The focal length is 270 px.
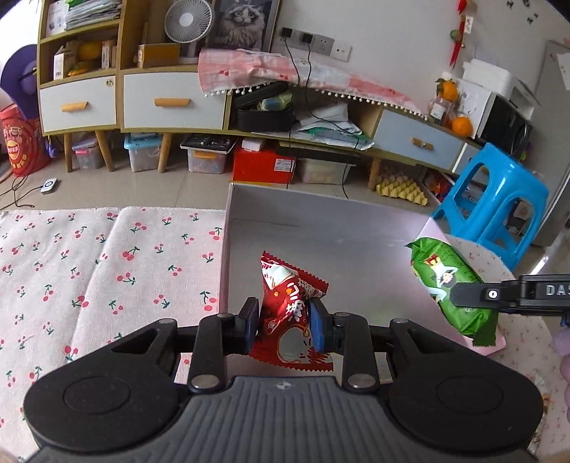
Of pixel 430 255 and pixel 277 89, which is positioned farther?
pixel 277 89

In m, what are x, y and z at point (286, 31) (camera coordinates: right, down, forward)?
(0.016, -0.815, 0.786)

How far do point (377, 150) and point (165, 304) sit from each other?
96.1 cm

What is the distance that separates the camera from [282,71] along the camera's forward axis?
0.72 metres

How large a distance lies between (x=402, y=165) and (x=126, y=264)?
1.43 m

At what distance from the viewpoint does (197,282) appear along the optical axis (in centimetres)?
20.8

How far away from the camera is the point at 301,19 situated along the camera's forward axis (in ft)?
2.52

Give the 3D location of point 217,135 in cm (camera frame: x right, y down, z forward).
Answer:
(-23.3, -38.0, 87.3)

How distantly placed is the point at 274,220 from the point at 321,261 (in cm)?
6.5

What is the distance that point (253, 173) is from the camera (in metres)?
0.94

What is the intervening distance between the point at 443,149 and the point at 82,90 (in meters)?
1.43

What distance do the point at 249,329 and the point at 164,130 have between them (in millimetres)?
882

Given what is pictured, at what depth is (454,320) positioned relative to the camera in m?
0.16

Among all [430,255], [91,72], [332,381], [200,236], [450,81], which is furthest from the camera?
[450,81]

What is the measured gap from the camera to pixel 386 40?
84.7 centimetres

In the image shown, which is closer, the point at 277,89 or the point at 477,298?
the point at 477,298

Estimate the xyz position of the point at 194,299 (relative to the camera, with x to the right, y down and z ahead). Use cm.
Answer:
(-6.9, 4.5, 19.6)

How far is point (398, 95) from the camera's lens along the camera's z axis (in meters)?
0.84

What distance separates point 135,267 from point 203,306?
73 mm

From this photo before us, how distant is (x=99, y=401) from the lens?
1.68 inches

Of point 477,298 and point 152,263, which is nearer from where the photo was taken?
point 477,298

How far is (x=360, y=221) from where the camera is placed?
0.29m

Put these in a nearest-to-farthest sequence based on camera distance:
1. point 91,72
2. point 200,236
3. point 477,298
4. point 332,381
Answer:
1. point 332,381
2. point 477,298
3. point 200,236
4. point 91,72
